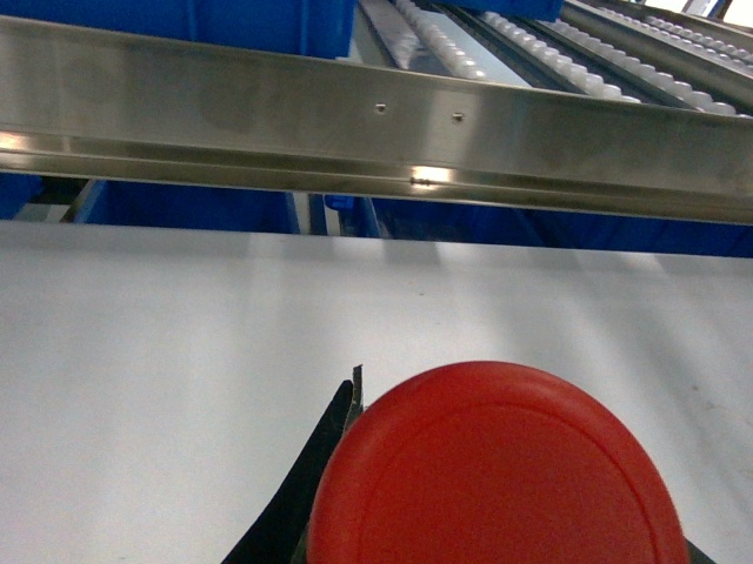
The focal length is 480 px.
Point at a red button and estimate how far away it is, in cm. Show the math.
Position in the image: (500, 471)
Edges: (328, 462), (652, 462)
Apparent size = 652 − 328 = 324 px
True size ≈ 4.7 cm
Depth = focal length × true size / apparent size = 480 × 4.7 / 324 = 7.0 cm
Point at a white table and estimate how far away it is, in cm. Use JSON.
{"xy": [142, 376], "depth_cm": 33.5}
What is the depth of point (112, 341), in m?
0.35
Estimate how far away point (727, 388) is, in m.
0.44
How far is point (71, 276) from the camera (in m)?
0.38
